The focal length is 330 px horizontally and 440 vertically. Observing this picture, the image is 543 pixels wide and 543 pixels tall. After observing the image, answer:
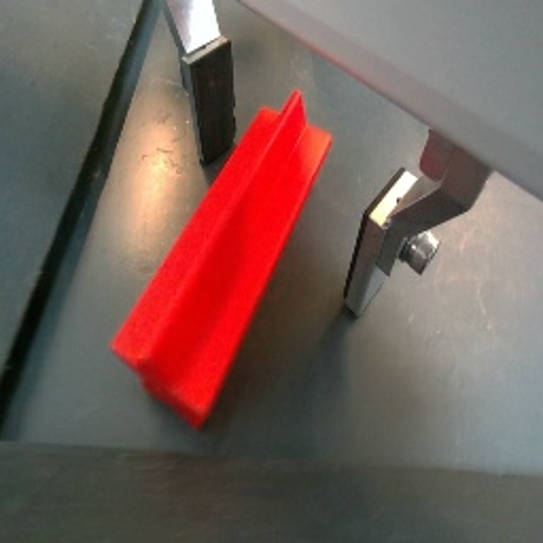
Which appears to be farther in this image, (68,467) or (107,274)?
(107,274)

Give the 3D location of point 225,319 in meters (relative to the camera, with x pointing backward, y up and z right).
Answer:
(-0.104, -0.011, -0.012)

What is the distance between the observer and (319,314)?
0.130 m

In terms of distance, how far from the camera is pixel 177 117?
183mm

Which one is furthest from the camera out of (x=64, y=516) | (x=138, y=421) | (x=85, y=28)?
(x=85, y=28)

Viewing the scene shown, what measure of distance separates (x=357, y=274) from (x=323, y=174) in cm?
6.2

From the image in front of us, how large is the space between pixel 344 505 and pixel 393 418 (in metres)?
0.038

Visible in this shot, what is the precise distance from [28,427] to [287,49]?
20.3 cm

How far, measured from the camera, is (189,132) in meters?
0.177

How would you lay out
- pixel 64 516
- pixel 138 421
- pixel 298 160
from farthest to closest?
pixel 298 160
pixel 138 421
pixel 64 516

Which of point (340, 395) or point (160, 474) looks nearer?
point (160, 474)

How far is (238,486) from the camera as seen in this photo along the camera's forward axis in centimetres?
8.8

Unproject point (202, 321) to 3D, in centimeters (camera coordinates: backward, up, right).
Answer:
(-10.3, -1.2, -1.9)

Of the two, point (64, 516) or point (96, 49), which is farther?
point (96, 49)

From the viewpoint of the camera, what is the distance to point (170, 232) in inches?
5.82

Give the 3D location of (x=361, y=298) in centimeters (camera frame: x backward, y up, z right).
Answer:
(-12.0, -0.7, 3.5)

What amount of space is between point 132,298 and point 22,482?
59 millimetres

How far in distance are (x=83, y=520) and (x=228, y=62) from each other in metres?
0.134

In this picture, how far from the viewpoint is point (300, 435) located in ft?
0.361

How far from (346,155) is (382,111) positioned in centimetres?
3.8

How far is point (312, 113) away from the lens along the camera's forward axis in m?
0.185

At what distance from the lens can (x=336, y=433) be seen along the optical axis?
0.362ft

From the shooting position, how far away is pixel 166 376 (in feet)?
0.308
